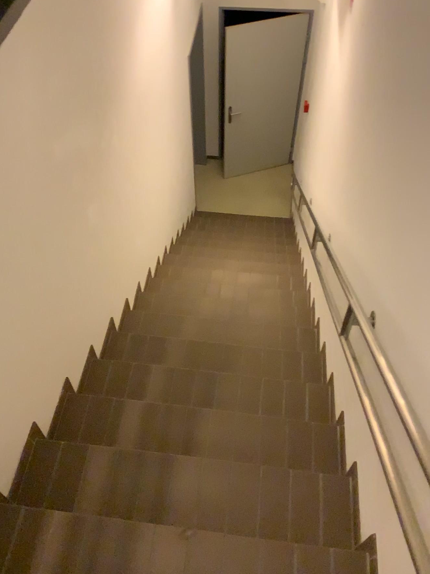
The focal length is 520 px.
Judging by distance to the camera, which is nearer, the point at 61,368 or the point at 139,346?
the point at 61,368

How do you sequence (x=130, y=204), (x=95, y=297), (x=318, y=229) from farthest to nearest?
(x=318, y=229) → (x=130, y=204) → (x=95, y=297)

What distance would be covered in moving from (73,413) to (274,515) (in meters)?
0.90

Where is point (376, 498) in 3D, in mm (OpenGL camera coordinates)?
(497, -647, -1603)

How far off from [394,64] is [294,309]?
73.2 inches

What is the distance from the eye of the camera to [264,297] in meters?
3.56

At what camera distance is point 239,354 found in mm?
2800

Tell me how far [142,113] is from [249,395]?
185cm

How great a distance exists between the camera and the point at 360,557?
1.54 meters

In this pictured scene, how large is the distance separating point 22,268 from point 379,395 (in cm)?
119

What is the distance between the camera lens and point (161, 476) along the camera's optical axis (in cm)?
185

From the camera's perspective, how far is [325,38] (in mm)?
4048

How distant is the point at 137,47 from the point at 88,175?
3.55ft

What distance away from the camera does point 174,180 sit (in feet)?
15.2

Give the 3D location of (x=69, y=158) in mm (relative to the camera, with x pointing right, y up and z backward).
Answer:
(-572, 503, -2014)

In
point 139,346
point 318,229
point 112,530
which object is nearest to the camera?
point 112,530

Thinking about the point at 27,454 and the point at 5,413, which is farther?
the point at 27,454

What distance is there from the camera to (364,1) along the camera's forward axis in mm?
2481

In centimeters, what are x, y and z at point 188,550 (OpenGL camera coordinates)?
(-8, -78, -155)

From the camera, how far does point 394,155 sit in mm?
1691

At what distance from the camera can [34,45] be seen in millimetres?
1634

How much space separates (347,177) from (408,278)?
122 cm

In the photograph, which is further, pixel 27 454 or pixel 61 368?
pixel 61 368
